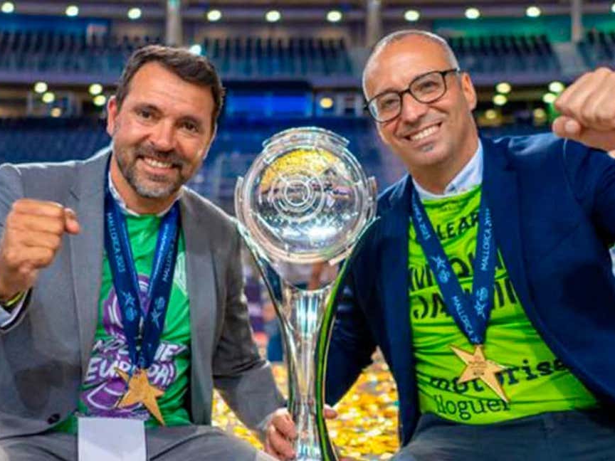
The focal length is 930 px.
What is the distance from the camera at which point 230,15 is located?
954 inches

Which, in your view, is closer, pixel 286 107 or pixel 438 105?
pixel 438 105

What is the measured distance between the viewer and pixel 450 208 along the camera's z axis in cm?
208

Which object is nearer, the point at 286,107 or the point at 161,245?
the point at 161,245

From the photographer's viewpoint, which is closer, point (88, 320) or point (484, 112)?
point (88, 320)

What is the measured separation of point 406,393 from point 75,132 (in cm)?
2114

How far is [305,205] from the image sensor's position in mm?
1733

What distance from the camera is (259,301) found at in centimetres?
975

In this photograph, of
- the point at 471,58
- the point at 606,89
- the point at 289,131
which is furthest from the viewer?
the point at 471,58

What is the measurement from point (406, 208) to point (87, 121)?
21705 millimetres

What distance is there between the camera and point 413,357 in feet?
6.65

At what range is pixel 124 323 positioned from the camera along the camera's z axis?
6.32 feet

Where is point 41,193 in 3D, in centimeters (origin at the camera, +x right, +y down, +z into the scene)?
(-57, -8, 200)

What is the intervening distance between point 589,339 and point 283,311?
64 cm

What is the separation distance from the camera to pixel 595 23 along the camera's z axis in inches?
968

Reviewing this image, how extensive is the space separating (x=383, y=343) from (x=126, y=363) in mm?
597

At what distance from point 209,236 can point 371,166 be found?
1733cm

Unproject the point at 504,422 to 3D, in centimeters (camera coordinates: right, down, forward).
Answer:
(41, 40, 193)

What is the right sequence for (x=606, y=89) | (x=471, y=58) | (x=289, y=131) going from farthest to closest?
(x=471, y=58), (x=289, y=131), (x=606, y=89)

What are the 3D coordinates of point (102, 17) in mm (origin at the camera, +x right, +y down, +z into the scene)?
(-5440, -5651, 24901)

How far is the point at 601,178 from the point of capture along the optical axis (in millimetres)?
1960

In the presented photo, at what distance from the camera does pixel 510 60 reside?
76.6ft

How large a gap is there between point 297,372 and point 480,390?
44 centimetres
